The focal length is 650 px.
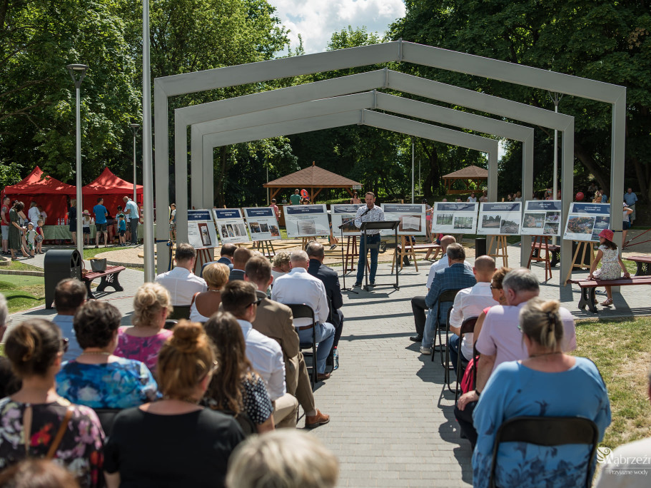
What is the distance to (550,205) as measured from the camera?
1455 cm

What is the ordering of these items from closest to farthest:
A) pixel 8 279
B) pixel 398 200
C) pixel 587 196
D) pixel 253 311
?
pixel 253 311, pixel 8 279, pixel 587 196, pixel 398 200

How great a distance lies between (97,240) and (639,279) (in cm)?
2087

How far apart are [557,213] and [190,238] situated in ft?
26.1

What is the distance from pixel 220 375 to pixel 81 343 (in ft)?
2.50

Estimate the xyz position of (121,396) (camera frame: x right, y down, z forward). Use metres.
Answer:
(-1.04, 0.78, 3.29)

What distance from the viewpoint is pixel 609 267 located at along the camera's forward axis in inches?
409

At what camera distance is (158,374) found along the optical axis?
278cm

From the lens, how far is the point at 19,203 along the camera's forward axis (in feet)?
71.2

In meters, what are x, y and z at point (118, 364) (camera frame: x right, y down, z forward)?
(-1.07, 0.62, 3.34)

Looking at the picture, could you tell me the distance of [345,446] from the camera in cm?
510

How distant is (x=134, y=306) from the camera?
4.17 metres

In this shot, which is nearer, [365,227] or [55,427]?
[55,427]

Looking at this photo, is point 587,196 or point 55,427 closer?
point 55,427

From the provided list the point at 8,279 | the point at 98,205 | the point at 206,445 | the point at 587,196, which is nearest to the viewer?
the point at 206,445

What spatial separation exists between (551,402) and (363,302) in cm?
906

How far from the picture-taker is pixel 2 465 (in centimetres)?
265

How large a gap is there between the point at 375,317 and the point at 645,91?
1984 cm

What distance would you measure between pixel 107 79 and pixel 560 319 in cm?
2325

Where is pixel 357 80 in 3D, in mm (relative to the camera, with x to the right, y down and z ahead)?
(644, -3326, 13222)

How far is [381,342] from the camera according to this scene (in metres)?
8.89

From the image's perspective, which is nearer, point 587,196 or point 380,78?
point 380,78

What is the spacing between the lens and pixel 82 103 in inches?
867
